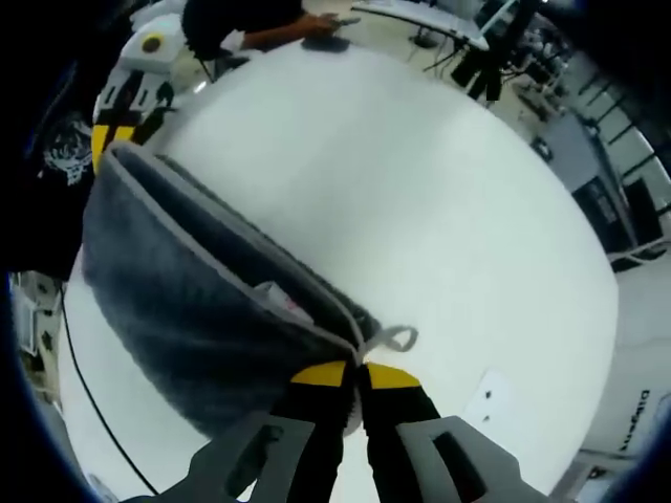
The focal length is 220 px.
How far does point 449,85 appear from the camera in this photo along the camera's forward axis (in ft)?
1.003

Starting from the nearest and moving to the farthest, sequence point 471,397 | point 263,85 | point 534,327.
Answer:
point 471,397 < point 534,327 < point 263,85

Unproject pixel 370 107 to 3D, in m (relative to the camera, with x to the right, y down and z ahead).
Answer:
(0.029, -0.207, 0.244)

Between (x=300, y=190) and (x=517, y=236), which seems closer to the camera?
(x=300, y=190)

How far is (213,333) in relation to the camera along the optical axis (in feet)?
0.449

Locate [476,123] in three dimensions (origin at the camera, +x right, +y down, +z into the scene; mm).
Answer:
(218, -238, 279)

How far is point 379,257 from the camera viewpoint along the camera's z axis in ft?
0.631

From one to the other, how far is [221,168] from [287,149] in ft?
0.246

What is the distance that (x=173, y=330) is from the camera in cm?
13.3

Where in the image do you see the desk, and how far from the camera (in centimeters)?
(419,178), 22.2 centimeters

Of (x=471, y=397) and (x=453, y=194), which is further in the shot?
(x=453, y=194)

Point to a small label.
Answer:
[278,297]

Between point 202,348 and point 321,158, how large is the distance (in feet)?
0.678

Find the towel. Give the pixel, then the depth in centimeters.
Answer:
(178, 304), 13.6 centimeters

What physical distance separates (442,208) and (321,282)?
0.484 ft

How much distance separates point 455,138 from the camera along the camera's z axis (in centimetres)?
25.3

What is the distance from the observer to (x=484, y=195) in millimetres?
233

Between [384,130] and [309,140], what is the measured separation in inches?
3.62

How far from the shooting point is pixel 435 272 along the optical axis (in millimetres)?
197

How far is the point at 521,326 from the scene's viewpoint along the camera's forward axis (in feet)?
0.649
